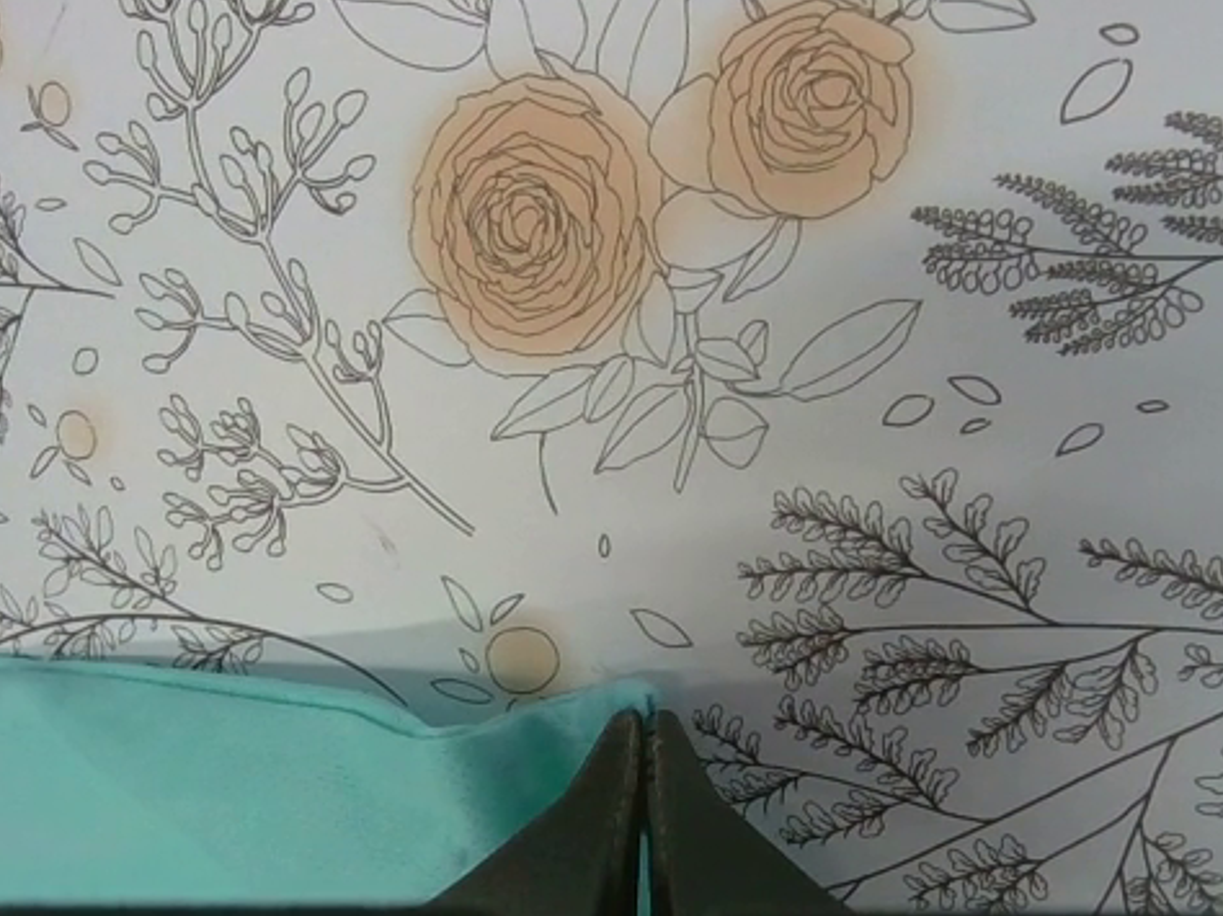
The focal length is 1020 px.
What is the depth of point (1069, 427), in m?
0.13
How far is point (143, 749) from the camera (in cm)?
18.7
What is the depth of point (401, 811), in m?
0.17
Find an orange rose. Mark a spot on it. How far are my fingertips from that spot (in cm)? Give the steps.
Where the fingertips would meet: at (644, 733), depth ≈ 14.9 cm
Orange rose: at (798, 127), depth ≈ 12.9 cm
Forward = object depth − fingertip depth = 12.9 − 14.9 = -2.0 cm
Right of the fingertips ≈ 2.0 cm
Down from the fingertips ≈ -8.0 cm
Straight-line distance = √(forward² + right² + down²) = √((-2.0)² + 2.0² + (-8.0)²) = 8.5 cm
